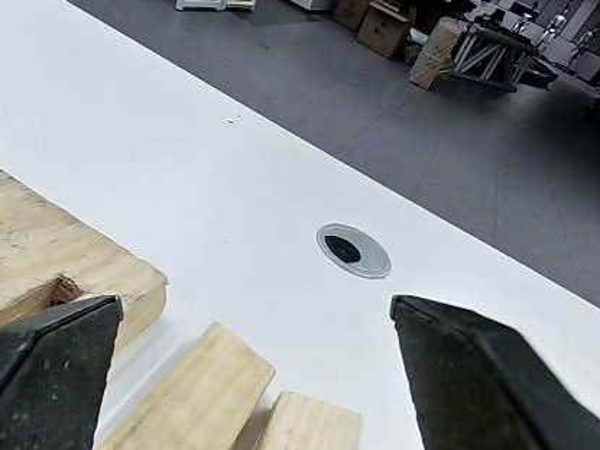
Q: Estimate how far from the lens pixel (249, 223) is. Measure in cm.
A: about 29.9 centimeters
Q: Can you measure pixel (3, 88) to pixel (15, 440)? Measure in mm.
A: about 331 millimeters
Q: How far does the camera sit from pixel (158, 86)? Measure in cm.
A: about 41.3 centimeters
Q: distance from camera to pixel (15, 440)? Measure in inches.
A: about 2.2 inches
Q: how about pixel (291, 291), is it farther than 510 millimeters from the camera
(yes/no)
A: no
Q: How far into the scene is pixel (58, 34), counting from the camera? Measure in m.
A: about 0.418 meters
